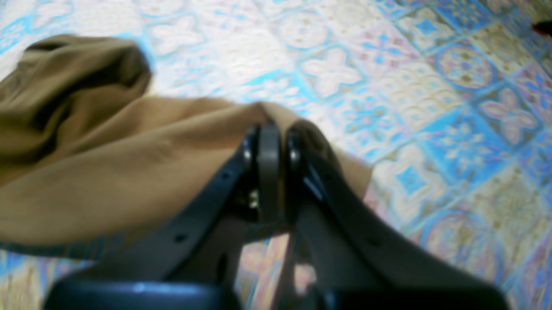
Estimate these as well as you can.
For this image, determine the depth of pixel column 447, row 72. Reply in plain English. The depth of pixel column 447, row 72 is 34.1 cm.
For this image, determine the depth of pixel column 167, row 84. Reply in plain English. The depth of pixel column 167, row 84 is 32.6 cm.
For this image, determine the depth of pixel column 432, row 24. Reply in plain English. The depth of pixel column 432, row 24 is 37.4 cm.
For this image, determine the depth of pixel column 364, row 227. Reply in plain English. The depth of pixel column 364, row 227 is 6.1 cm.
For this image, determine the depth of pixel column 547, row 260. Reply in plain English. The depth of pixel column 547, row 260 is 25.1 cm.
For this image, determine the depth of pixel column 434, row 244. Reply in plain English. The depth of pixel column 434, row 244 is 25.7 cm.
